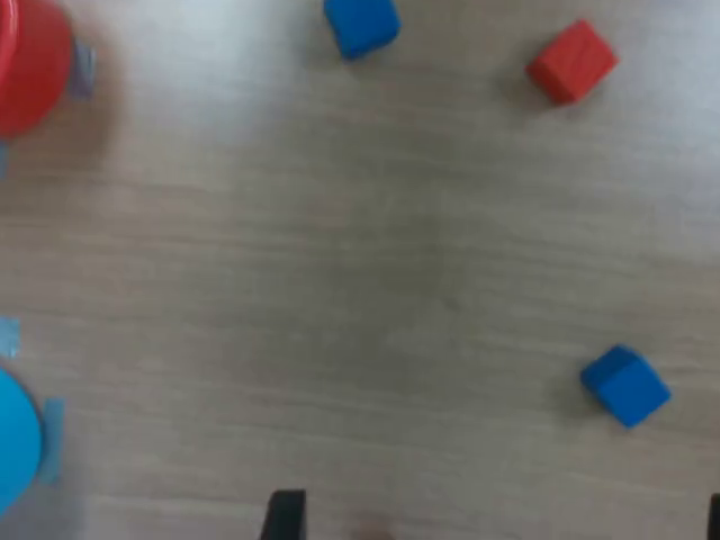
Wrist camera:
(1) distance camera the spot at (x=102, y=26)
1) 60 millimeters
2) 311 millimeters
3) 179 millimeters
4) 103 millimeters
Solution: 2)
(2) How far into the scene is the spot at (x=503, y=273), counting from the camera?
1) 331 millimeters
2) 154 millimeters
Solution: 1)
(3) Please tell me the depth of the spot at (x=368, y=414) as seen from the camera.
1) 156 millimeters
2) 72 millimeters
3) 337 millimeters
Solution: 3)
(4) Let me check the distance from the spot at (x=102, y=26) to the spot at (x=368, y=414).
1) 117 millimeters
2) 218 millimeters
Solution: 2)
